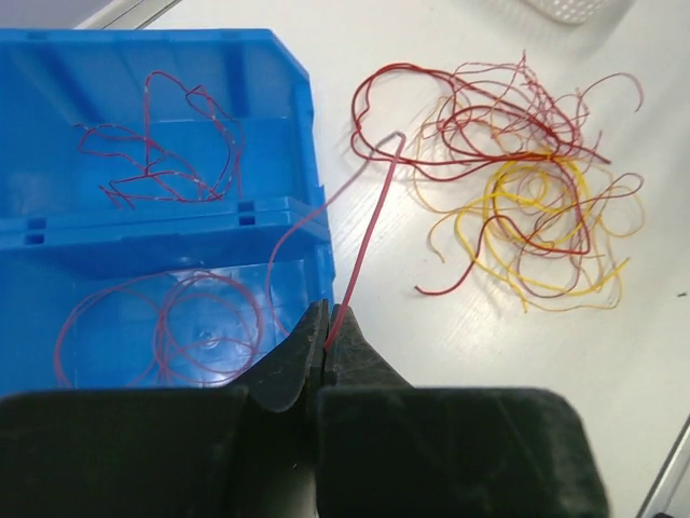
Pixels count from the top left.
| the spot at pixel <385, 226> z distance from camera (millimetres) | 430 |
| viewer distance to the blue bin at <163, 231> (millimetres) | 283 |
| the spot at pixel <101, 59> depth beyond the spot at pixel <443, 406> (millimetres) | 289 |
